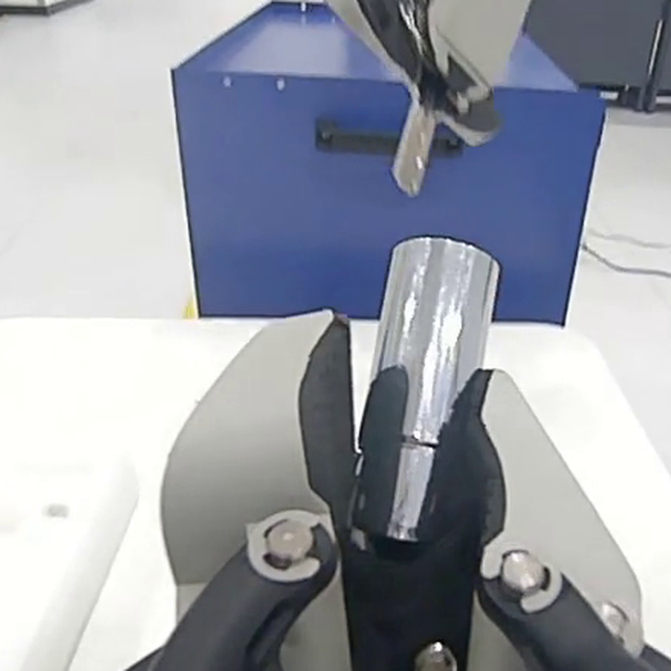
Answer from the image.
Operator: What's the grasp width for the shiny chrome cylinder at pixel (439, 292)?
Robot: 1.4 centimeters
